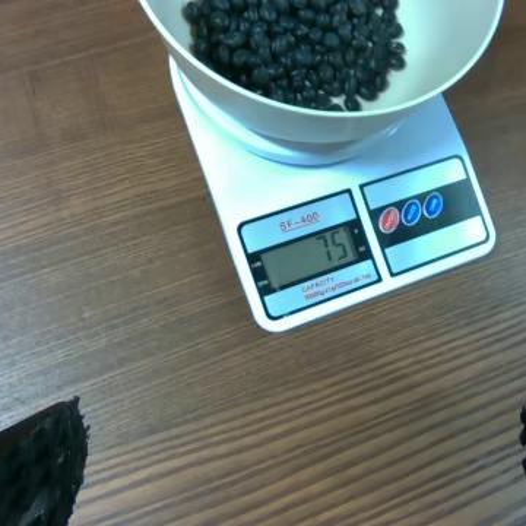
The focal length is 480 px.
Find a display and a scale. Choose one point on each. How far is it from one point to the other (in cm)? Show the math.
Display: pixel (310, 256), depth ≈ 26.0 cm
Scale: pixel (355, 218), depth ≈ 26.7 cm
Offset in the image plane ≈ 3.3 cm
Depth offset = 26.7 - 26.0 = 0.7 cm
Straight-line distance = sqrt(offset in the image plane^2 + depth offset^2) = sqrt(3.3^2 + 0.7^2) = 3.4 cm
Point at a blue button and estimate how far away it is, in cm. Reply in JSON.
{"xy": [434, 203], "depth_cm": 27.7}
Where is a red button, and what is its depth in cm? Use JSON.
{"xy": [389, 224], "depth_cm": 27.1}
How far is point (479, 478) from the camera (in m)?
0.271
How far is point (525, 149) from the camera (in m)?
0.318
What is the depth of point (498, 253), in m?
0.300
